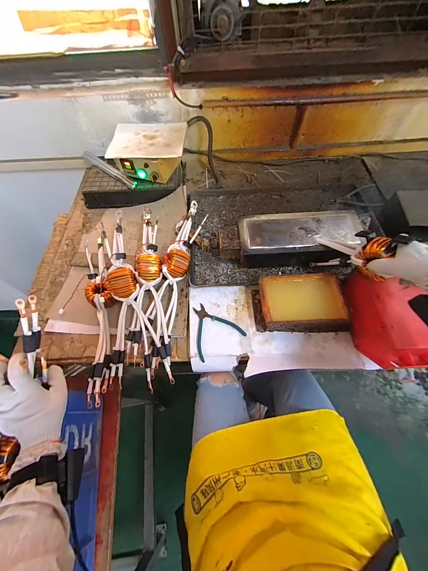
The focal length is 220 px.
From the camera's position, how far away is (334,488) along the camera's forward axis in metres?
0.410

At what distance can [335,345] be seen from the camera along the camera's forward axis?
546mm

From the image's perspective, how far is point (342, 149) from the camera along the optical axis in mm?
941

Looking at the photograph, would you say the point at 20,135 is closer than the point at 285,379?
No

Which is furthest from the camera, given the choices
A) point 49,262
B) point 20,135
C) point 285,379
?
point 20,135

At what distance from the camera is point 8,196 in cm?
106.3

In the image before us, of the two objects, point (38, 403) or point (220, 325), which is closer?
point (38, 403)

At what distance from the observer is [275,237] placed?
0.610 m

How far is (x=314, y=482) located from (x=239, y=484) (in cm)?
14.7

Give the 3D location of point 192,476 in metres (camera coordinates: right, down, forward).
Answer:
(-0.046, 0.399, 0.462)

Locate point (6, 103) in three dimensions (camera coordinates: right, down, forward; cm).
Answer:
(-74.7, -65.6, 79.8)

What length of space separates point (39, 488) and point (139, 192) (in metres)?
0.789

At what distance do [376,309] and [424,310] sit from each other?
4.32 inches

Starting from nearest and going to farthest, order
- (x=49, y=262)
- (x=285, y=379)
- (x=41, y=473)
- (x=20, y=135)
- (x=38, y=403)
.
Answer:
1. (x=41, y=473)
2. (x=38, y=403)
3. (x=285, y=379)
4. (x=49, y=262)
5. (x=20, y=135)

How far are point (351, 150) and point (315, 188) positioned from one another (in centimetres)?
31.2

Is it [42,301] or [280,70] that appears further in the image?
[280,70]

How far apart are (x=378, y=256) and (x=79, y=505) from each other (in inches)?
32.11

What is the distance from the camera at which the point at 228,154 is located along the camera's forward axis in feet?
3.090

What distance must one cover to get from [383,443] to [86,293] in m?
1.507

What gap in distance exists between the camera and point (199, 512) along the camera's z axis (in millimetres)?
425

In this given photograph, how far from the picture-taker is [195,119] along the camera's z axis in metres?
0.815

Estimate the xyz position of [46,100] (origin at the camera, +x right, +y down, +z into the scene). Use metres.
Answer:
(-0.585, -0.644, 0.773)

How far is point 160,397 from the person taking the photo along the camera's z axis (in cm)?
113.4
